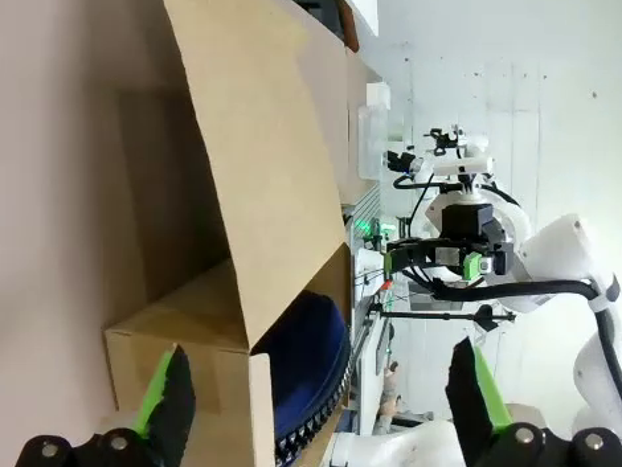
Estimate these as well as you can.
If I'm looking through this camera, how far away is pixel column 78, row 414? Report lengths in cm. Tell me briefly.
Seen from the camera, pixel column 78, row 414 lies at a depth of 22.1cm.

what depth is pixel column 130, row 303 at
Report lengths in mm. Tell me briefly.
Looking through the camera, pixel column 130, row 303 is about 268mm away.

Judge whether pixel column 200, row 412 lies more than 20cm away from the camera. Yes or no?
yes

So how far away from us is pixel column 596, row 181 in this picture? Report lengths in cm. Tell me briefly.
From where the picture was taken, pixel column 596, row 181 is about 284.2cm away.

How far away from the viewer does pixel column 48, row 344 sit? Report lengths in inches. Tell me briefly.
Seen from the camera, pixel column 48, row 344 lies at a depth of 8.0in.

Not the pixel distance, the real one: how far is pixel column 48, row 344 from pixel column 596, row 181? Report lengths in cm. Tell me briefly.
Straight-line distance, pixel column 48, row 344 to pixel column 596, row 181: 336.9cm.

